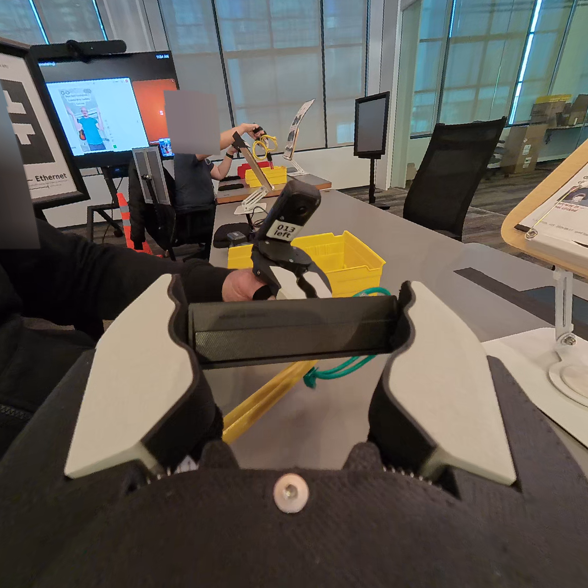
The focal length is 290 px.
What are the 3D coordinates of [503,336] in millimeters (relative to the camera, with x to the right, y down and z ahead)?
(333, 67, 461)

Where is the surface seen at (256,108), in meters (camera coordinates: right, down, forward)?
(-0.594, -2.901, 4.482)

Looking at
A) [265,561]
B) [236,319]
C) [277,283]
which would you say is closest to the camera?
[265,561]

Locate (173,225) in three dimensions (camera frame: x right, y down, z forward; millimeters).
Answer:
(-888, -505, 2088)

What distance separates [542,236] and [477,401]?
375 mm

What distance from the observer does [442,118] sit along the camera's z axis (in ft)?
16.34

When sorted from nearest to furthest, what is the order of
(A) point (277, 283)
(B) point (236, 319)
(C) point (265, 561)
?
(C) point (265, 561), (B) point (236, 319), (A) point (277, 283)

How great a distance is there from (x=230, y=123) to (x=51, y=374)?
504.5cm

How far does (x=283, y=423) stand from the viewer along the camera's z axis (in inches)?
13.84

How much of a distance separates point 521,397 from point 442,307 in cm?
3.8

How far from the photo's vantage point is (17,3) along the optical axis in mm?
3454

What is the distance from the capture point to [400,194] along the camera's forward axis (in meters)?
4.62

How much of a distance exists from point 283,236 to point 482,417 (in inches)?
12.97

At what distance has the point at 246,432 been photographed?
34.8cm

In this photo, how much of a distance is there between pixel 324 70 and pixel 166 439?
222.52 inches

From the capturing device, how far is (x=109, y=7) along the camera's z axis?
3.40 metres

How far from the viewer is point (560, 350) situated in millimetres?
411

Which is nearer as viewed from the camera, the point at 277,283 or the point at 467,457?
the point at 467,457

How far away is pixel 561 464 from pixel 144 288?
465mm

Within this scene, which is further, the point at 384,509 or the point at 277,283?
the point at 277,283

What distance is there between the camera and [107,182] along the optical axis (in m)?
3.10

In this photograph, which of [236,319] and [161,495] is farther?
[236,319]

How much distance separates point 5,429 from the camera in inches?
9.15
